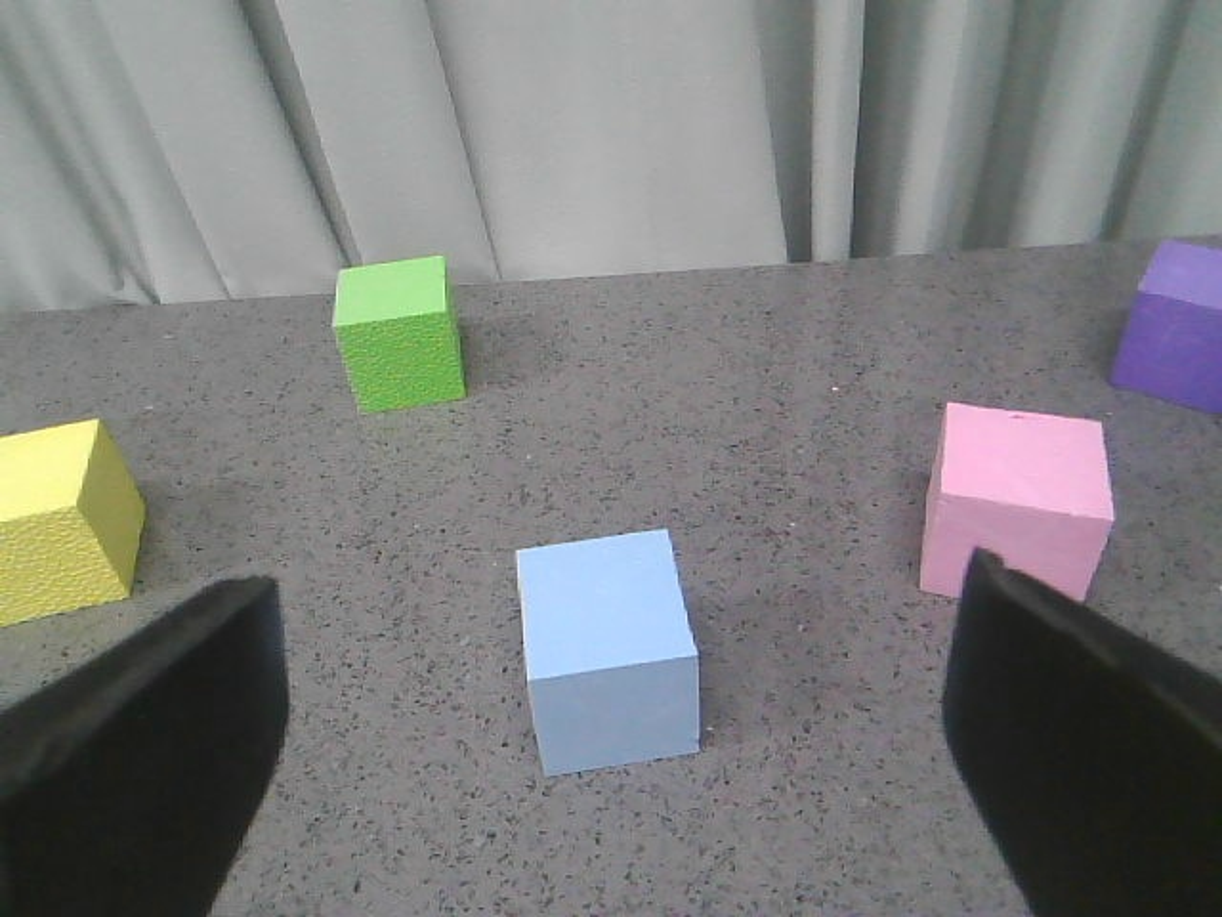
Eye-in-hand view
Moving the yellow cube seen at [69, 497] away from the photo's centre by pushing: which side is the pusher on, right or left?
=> right
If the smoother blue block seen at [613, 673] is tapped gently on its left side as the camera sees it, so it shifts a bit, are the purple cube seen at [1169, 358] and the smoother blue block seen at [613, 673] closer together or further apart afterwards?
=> closer together
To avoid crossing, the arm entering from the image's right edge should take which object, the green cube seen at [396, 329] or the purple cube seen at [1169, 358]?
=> the purple cube
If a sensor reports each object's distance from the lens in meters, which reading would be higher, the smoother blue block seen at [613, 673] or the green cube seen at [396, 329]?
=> the green cube
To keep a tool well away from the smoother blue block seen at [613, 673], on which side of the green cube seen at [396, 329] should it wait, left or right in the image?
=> left
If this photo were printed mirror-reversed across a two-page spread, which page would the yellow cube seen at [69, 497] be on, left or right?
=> right
